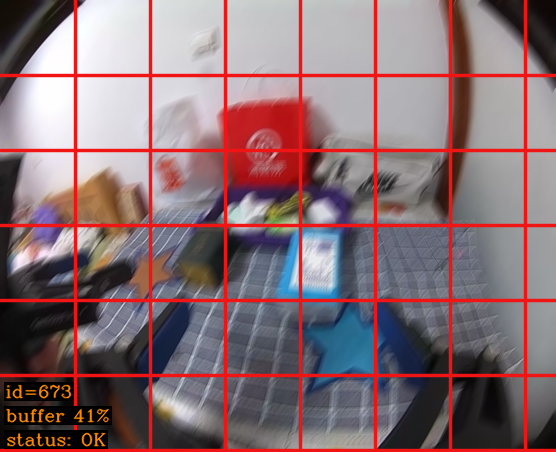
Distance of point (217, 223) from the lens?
52.3 cm
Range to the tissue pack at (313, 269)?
32.4 cm
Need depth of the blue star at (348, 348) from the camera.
27.0 cm
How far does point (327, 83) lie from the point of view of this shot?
49.6 cm
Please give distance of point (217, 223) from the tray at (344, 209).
31.6 cm
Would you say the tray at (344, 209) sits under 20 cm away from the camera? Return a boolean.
false
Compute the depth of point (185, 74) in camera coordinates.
50.8 cm
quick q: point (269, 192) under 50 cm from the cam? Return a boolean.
false
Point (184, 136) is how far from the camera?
48.0 cm
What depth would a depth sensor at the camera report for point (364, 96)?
49.9 cm
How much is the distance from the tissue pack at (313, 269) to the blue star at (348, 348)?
13.2 cm
